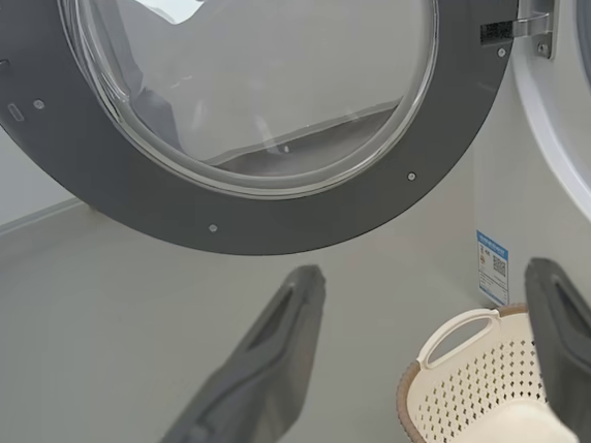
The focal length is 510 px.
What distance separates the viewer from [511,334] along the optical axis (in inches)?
21.11

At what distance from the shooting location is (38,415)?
2.463ft

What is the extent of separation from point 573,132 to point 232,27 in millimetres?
324

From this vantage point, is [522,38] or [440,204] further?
[440,204]

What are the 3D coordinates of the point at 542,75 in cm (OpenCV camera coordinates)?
(24.0, -14.5, 46.4)

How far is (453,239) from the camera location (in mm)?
879

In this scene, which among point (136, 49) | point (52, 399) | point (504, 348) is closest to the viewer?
point (136, 49)

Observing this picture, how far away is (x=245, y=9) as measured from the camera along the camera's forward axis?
1.298 feet

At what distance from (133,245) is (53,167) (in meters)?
0.621

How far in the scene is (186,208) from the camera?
49.6 cm

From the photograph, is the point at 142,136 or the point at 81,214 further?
the point at 81,214

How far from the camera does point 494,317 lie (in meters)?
0.521

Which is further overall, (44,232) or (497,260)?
(44,232)

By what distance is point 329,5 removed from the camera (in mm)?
398

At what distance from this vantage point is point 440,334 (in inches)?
19.50

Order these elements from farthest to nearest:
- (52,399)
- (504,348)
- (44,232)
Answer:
(44,232)
(52,399)
(504,348)

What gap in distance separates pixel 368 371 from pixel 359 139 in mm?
347

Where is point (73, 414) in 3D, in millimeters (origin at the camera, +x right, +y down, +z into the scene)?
(-274, 245, 739)

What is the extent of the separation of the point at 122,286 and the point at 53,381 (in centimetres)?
20.1

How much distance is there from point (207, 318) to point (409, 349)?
1.062 feet

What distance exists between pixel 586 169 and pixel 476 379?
0.258m

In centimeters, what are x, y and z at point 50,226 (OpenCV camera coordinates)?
(-49.0, 0.9, 120.0)

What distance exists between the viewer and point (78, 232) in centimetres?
115.7
